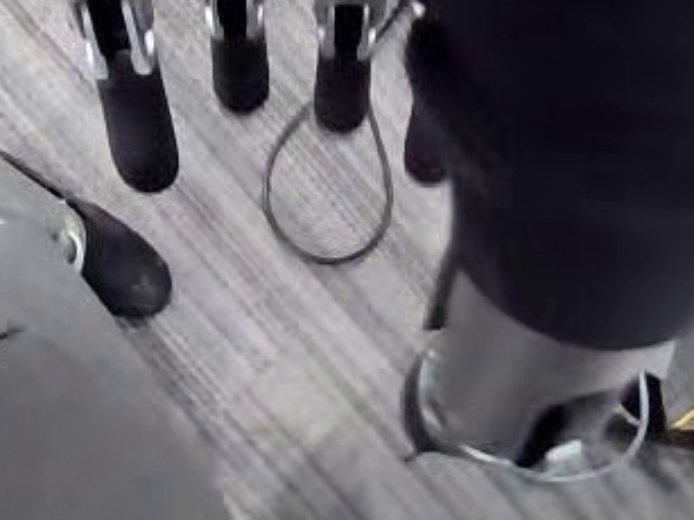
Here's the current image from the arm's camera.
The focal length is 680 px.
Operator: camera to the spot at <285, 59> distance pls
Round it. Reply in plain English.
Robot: 25 inches.
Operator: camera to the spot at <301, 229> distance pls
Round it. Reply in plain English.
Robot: 26 inches.
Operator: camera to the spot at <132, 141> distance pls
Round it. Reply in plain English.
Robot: 6 inches.
